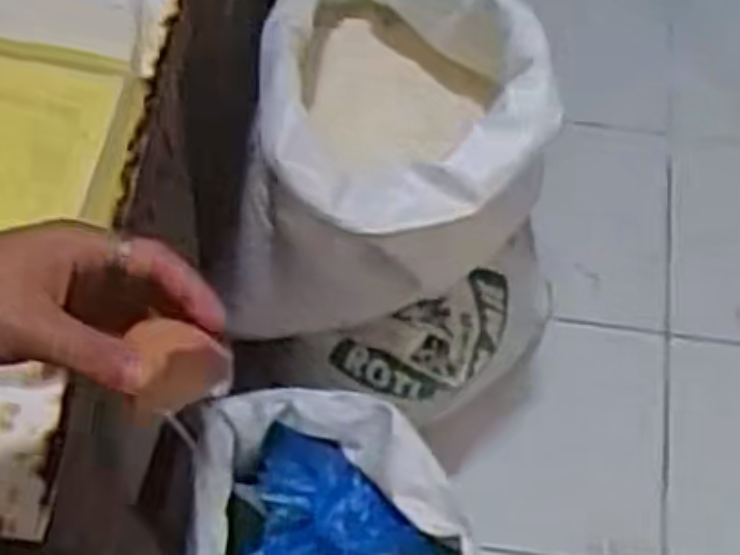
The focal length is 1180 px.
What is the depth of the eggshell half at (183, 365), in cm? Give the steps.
Opposite edges: (139, 365), (231, 365)
Actual span ≈ 3.8 cm
Span in pixels = 231 - 139 = 92 px
Distance = focal length * actual span / span in pixels = 1180 * 3.8 / 92 = 48.7 cm
